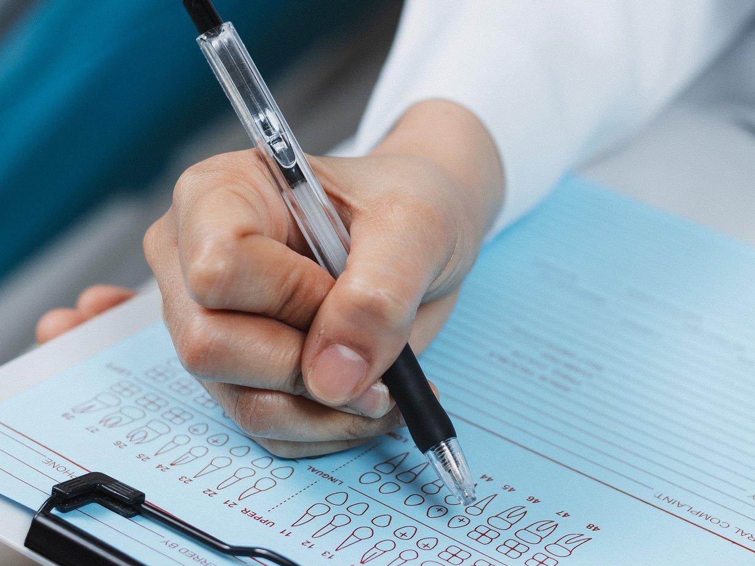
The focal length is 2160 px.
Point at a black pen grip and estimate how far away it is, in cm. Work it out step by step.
Pixel: (417, 401)
Endpoints: (396, 358), (438, 444)
Span in pixels = √((438 - 396)² + (444 - 358)²) = 96 px
Real span ≈ 2.2 cm
Distance = focal length · real span / span in pixels = 2160 · 2.2 / 96 = 49.5 cm
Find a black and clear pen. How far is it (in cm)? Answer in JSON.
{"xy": [321, 226], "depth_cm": 52.3}
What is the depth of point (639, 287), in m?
0.59
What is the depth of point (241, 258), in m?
0.49
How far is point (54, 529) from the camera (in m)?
0.48
